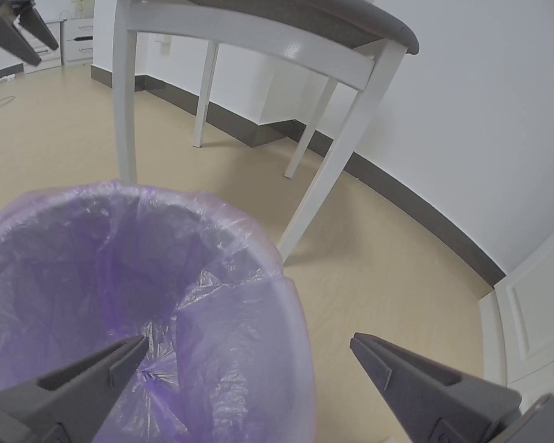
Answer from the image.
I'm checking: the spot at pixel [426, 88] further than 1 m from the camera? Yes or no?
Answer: No
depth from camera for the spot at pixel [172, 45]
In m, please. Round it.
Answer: Its depth is about 0.76 m.
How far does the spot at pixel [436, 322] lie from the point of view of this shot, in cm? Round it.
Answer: The depth is 50 cm.
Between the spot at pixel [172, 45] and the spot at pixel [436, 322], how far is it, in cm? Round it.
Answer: 144 cm
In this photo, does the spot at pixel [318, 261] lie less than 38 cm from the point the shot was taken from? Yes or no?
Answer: No
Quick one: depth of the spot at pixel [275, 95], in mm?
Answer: About 727 mm.
